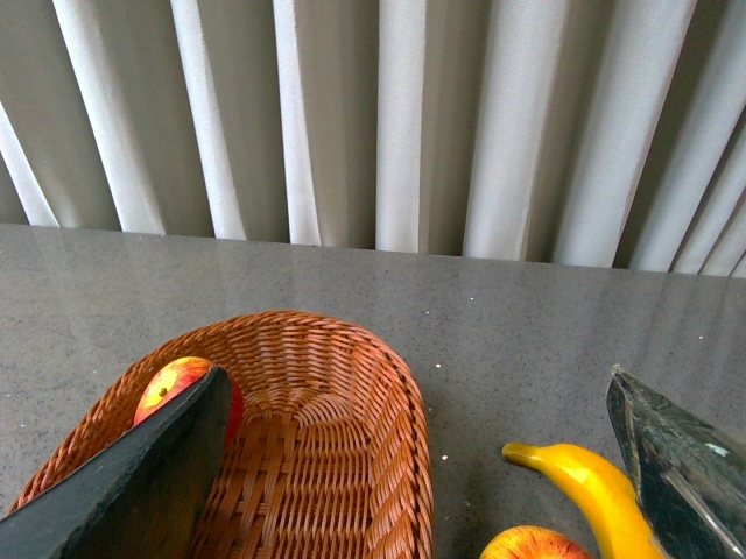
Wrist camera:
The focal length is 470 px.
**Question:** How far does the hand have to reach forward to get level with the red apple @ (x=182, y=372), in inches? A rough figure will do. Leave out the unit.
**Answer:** 7

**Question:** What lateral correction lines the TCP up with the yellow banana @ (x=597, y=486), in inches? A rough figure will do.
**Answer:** right by 6

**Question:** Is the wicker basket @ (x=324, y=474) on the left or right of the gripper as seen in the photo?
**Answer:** left

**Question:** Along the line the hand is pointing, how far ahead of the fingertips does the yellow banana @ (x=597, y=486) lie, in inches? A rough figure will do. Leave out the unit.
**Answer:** 5

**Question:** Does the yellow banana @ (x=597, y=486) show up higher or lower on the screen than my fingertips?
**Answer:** lower

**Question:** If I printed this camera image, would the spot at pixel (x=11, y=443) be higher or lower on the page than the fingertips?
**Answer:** lower

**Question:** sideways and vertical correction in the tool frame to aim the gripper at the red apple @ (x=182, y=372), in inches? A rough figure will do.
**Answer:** left by 6, down by 6

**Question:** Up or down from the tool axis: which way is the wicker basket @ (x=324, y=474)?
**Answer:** down

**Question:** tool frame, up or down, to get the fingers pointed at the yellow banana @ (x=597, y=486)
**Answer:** down

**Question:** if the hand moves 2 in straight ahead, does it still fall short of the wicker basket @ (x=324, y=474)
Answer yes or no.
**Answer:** yes

